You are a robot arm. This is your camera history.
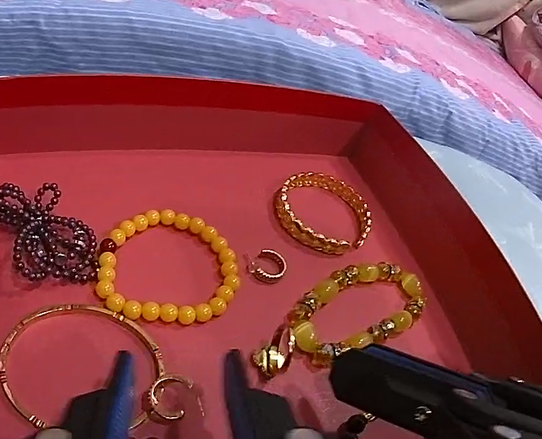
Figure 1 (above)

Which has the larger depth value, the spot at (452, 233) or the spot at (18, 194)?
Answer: the spot at (452, 233)
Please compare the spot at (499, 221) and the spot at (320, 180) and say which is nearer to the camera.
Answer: the spot at (320, 180)
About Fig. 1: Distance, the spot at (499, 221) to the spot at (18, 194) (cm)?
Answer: 35.6 cm
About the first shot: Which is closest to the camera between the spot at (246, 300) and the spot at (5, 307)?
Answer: the spot at (5, 307)
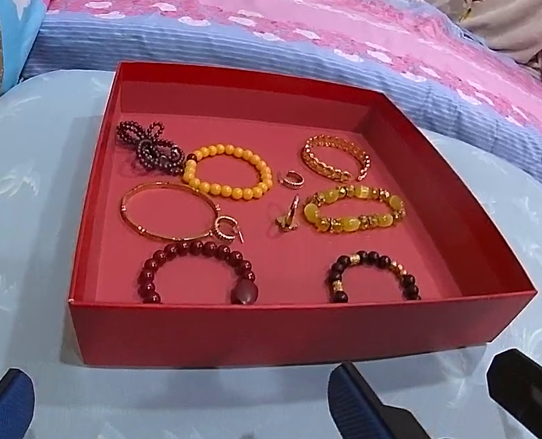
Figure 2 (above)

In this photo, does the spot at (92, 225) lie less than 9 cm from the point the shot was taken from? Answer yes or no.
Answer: no
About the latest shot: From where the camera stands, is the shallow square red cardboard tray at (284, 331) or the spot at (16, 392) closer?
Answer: the spot at (16, 392)
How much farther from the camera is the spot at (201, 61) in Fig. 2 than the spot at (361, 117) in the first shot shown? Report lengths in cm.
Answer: 17.8 cm
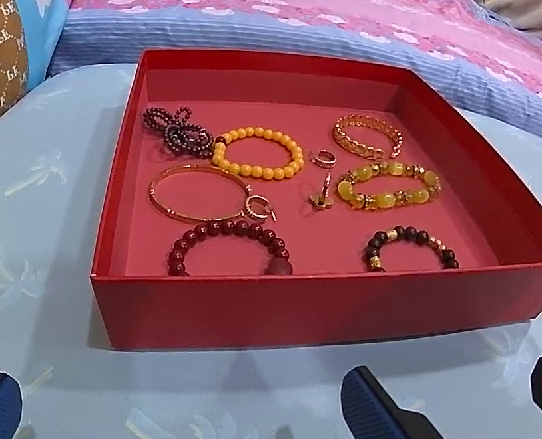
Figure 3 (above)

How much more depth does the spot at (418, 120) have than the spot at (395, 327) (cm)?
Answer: 16.2 cm
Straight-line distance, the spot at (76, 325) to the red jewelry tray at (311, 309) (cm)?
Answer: 10.5 cm
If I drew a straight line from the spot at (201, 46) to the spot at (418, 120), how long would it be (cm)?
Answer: 25.5 cm
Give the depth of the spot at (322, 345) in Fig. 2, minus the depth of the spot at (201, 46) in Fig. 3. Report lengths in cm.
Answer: -26.2 cm
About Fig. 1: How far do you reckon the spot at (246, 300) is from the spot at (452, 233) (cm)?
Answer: 12.5 cm
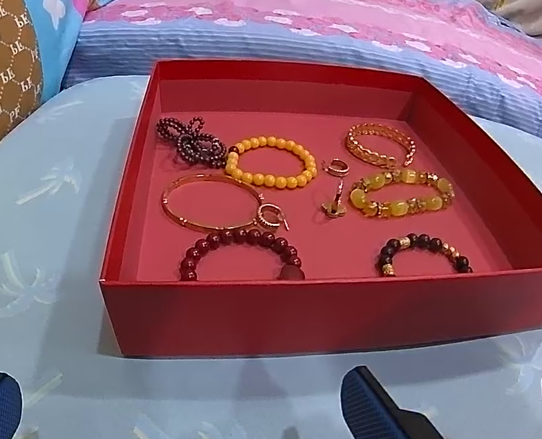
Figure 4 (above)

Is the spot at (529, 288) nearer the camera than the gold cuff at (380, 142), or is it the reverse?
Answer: the spot at (529, 288)
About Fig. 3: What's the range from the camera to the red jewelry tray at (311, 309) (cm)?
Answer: 15.6 cm
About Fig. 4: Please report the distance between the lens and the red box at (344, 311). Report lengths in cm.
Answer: 15.3 cm
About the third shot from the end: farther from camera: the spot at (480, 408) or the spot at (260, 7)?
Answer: the spot at (260, 7)
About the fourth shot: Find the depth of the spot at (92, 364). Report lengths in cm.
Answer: 15.5 cm
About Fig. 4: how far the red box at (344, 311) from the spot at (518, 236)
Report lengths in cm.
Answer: 16.0 cm
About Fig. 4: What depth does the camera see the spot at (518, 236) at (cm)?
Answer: 23.4 cm
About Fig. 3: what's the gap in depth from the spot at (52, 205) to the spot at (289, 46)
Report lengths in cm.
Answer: 22.2 cm
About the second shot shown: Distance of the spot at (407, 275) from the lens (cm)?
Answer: 24.8 cm
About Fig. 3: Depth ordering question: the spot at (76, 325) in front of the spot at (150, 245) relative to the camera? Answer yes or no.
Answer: yes
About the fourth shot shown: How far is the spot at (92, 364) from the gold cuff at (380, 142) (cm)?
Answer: 27.7 cm
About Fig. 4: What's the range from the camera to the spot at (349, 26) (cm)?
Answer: 52.8 cm
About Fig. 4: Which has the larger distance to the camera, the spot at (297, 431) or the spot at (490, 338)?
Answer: the spot at (490, 338)
